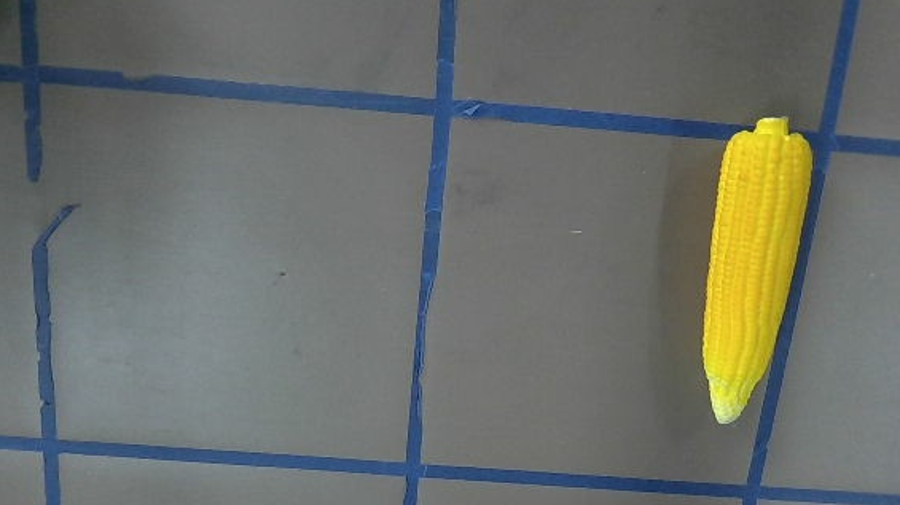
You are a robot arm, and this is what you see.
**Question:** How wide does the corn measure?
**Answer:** Somewhere near 4.6 cm.

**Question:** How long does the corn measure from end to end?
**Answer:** I'd guess 18.3 cm.

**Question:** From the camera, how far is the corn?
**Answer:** Approximately 41.1 cm.

